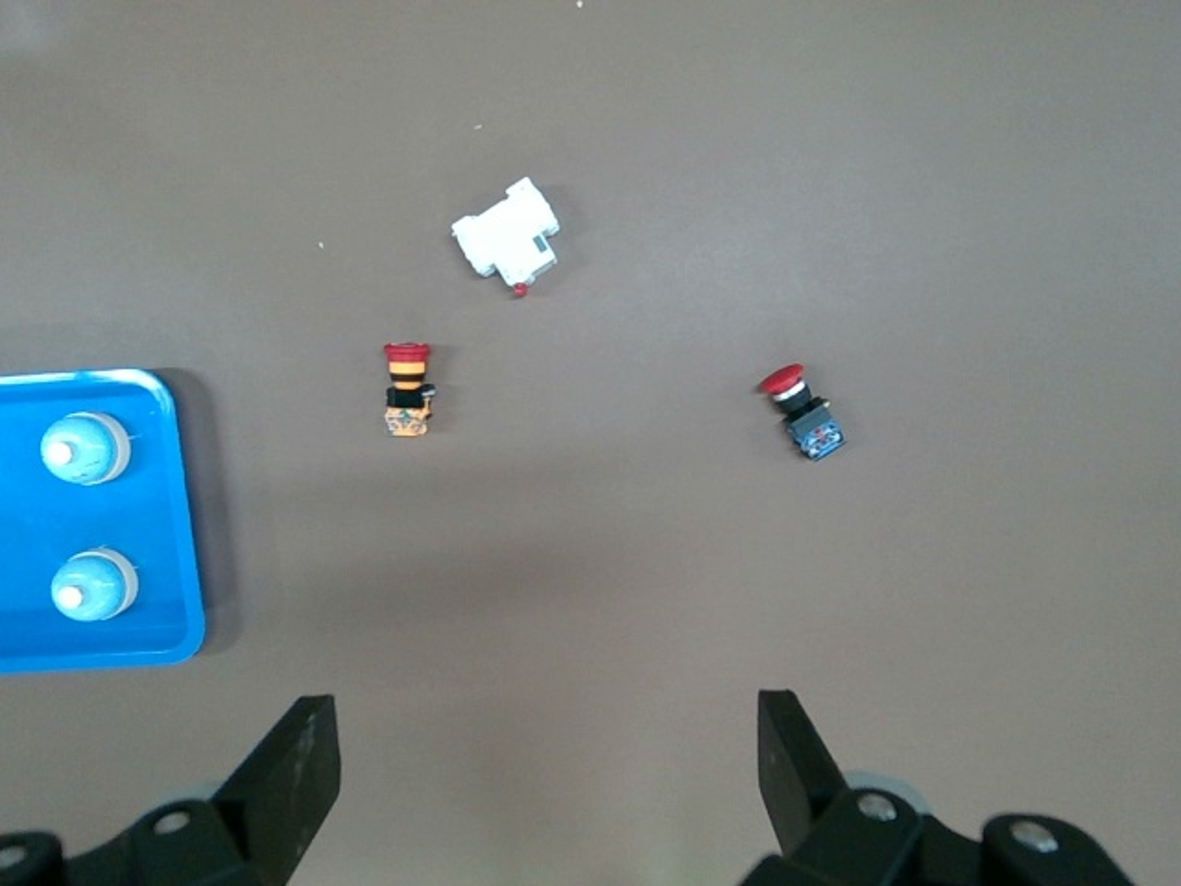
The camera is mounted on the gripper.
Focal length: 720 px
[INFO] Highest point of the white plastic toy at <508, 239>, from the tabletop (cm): 3.6
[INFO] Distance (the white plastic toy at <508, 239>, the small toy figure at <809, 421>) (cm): 28.6
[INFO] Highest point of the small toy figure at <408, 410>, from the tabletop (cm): 3.1
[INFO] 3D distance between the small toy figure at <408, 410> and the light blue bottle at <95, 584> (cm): 31.6
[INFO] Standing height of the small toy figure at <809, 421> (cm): 3.3
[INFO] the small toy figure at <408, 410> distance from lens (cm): 59.8
